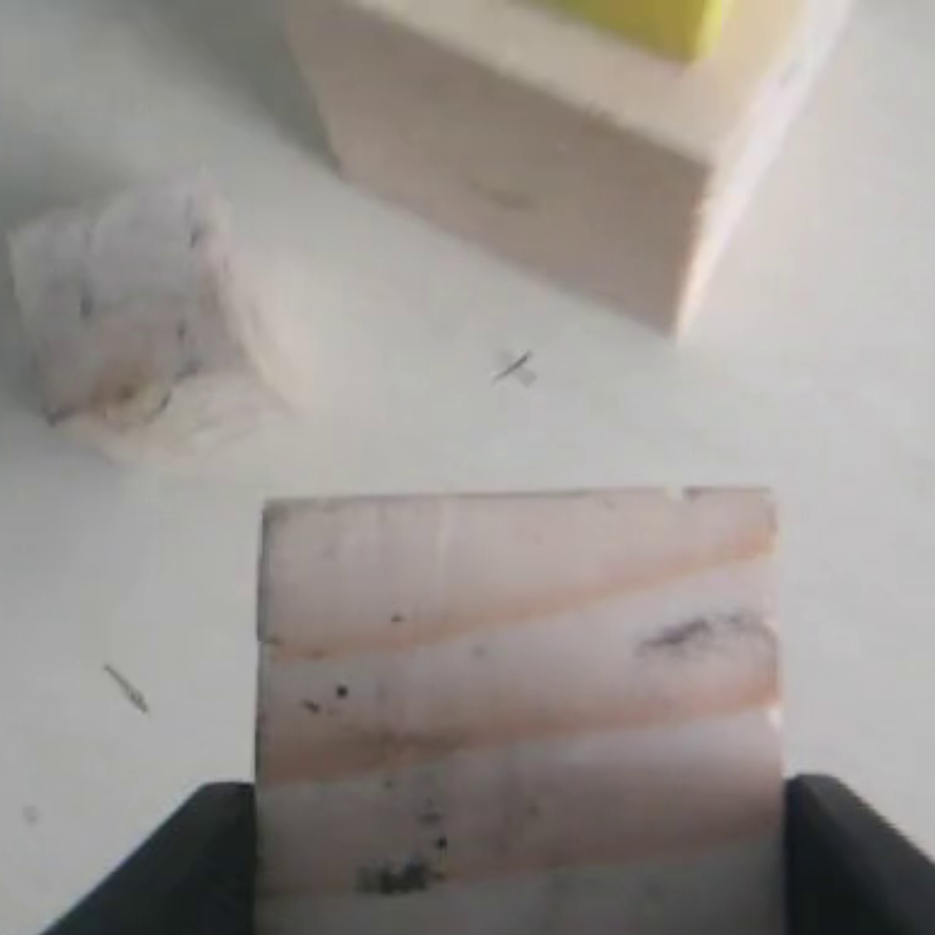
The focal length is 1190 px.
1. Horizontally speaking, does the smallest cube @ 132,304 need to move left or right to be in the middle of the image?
Right
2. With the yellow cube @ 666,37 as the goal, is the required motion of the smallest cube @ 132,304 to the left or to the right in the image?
Right
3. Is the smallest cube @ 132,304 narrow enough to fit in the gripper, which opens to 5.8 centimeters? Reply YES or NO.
YES
